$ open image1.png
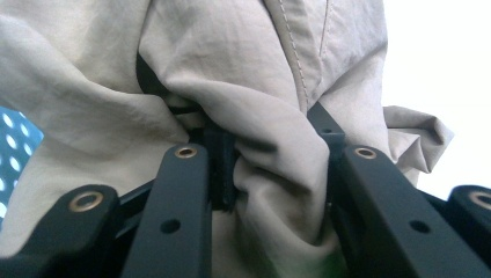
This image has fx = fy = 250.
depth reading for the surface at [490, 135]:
297 mm
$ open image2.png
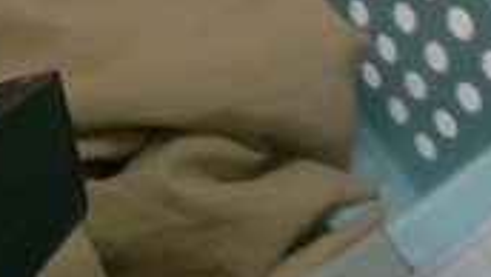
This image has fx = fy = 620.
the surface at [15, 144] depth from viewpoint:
76 mm
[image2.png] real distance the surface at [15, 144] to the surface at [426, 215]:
76 mm
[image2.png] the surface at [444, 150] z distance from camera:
186 mm
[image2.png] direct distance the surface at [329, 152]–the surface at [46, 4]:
79 mm
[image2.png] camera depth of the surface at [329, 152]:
168 mm
